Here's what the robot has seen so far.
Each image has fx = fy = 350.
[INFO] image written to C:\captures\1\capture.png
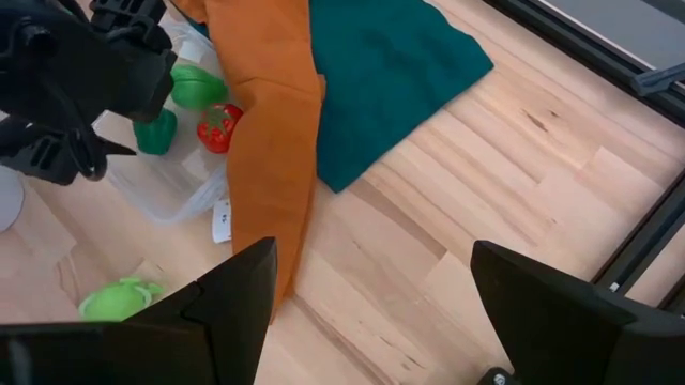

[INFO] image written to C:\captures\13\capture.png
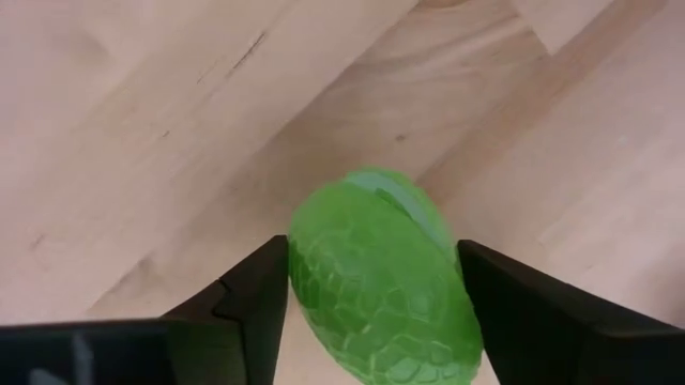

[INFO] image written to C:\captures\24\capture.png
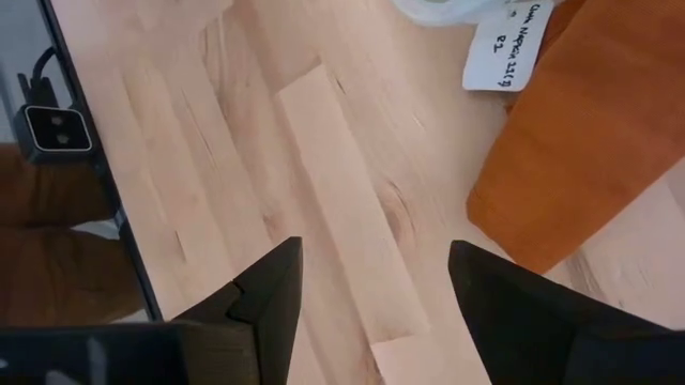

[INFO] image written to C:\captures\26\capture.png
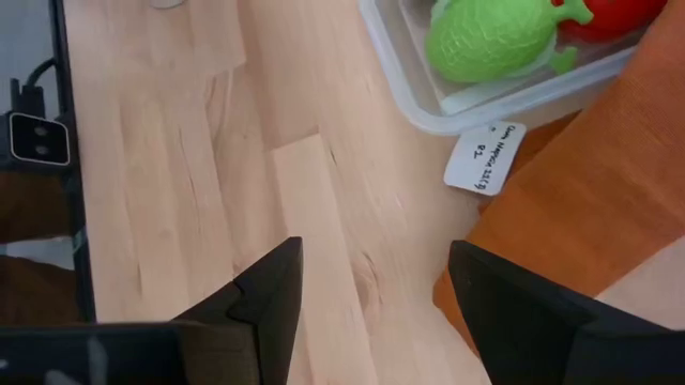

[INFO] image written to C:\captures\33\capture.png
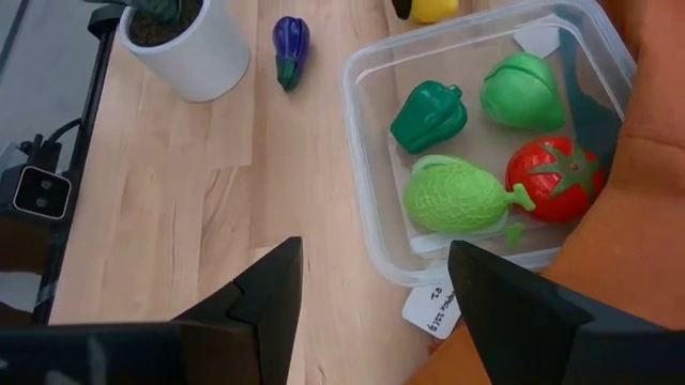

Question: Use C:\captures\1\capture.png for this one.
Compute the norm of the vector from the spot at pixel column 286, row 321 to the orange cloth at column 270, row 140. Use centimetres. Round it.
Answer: 18 cm

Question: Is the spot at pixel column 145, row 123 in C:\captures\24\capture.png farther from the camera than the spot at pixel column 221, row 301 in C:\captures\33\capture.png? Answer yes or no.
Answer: Yes

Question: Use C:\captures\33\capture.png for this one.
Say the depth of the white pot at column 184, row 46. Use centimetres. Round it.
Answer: 30 cm

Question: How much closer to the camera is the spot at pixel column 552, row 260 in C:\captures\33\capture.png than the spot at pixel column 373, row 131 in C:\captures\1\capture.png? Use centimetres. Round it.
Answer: 22 cm

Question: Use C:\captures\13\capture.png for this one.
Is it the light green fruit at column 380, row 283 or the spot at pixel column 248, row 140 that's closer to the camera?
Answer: The light green fruit at column 380, row 283

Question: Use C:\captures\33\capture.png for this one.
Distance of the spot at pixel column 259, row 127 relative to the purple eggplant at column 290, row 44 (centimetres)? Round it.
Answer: 8 cm

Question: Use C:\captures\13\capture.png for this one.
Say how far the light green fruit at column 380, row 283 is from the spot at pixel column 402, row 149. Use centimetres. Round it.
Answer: 6 cm

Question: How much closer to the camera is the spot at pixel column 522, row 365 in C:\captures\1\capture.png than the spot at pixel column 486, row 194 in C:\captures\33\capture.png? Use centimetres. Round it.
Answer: 13 cm

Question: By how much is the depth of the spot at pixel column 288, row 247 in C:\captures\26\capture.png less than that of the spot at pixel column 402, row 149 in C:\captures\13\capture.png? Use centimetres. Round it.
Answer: 3 cm

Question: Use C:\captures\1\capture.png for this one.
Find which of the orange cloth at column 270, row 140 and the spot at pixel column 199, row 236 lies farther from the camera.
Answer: The spot at pixel column 199, row 236

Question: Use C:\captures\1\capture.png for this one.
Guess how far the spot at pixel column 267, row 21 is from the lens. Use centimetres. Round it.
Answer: 40 cm

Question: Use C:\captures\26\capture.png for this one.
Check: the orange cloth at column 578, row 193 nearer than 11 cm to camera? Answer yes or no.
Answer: No

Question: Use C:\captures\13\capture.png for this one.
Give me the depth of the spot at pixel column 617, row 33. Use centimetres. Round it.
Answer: 13 cm

